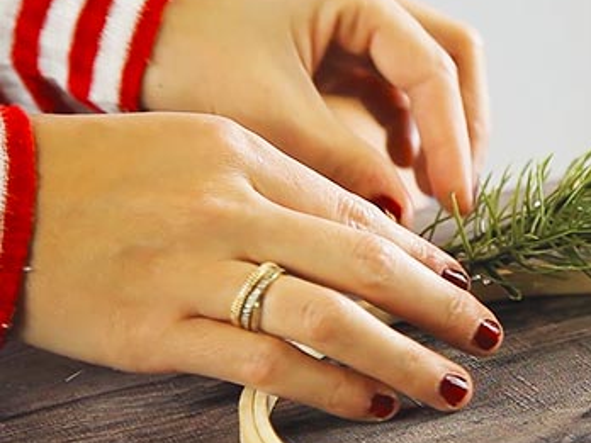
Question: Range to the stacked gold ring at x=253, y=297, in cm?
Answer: 67.6

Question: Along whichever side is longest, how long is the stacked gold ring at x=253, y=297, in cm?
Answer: 2.1

